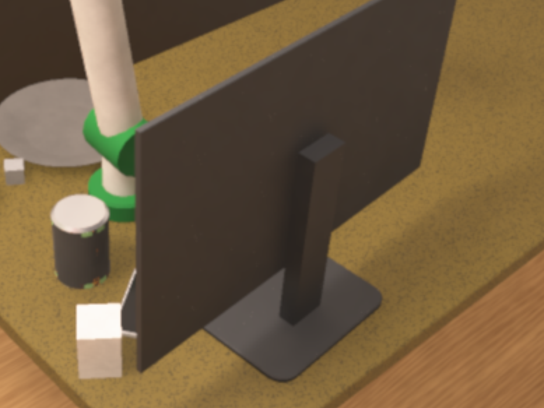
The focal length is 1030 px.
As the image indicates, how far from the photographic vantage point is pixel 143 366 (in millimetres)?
1142

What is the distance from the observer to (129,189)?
1462 mm

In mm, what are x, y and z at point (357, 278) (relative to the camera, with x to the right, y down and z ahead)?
(116, 102, 1414)

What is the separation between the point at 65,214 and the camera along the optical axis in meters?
1.316

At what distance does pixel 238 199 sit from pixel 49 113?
0.639 m

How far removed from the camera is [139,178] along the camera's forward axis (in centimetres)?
96.6

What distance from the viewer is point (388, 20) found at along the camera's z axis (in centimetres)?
118.7

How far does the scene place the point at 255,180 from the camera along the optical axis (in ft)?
3.715

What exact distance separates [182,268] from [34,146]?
1.900 feet

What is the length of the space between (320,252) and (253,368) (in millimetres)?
167

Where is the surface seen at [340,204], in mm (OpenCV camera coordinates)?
(88, 1, 1331)

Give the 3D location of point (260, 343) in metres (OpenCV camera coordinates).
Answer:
(-0.014, 0.176, 1.310)

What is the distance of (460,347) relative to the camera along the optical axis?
233.5cm

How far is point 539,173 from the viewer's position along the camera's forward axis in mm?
1643

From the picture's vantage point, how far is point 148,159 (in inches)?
37.81

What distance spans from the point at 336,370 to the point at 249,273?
18.0 cm
